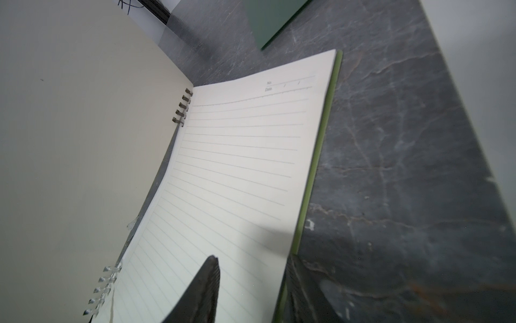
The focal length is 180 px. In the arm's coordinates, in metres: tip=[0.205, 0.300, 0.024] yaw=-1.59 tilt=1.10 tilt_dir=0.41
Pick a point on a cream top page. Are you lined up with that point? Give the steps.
Cream top page: at (224, 206)
Where the gripper would land, going straight down: (270, 264)
Gap right in the picture ≈ -0.039 m
Gap up in the picture ≈ 0.036 m
Picture right, in the arm's axes = (cos(yaw), sin(yaw)) = (cos(-1.59), sin(-1.59)) = (-0.019, -1.000)
Picture up, in the arm's axes = (-sin(yaw), cos(yaw)) = (1.000, -0.019)
Move = gap right × picture right + gap up × picture up = -0.039 × (-0.019, -1.000) + 0.036 × (1.000, -0.019) = (0.037, 0.038) m
Goal = tip + move = (0.205, 0.300) + (0.037, 0.038) = (0.242, 0.338) m
Distance to move = √(0.037² + 0.038²) = 0.053 m
Lined up (within 0.02 m)? 0.053 ≥ 0.02, so no
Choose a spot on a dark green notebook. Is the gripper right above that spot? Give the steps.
Dark green notebook: at (269, 14)
Where the gripper would land, going straight down: (270, 264)
Gap right in the picture ≈ 0.016 m
Gap up in the picture ≈ 0.216 m
Picture right, in the arm's axes = (cos(yaw), sin(yaw)) = (cos(-1.59), sin(-1.59)) = (-0.019, -1.000)
Picture up, in the arm's axes = (-sin(yaw), cos(yaw)) = (1.000, -0.019)
Move = gap right × picture right + gap up × picture up = 0.016 × (-0.019, -1.000) + 0.216 × (1.000, -0.019) = (0.216, -0.020) m
Goal = tip + move = (0.205, 0.300) + (0.216, -0.020) = (0.421, 0.280) m
Distance to move = √(0.216² + (-0.020)²) = 0.217 m
Lined up (within 0.02 m)? 0.217 ≥ 0.02, so no
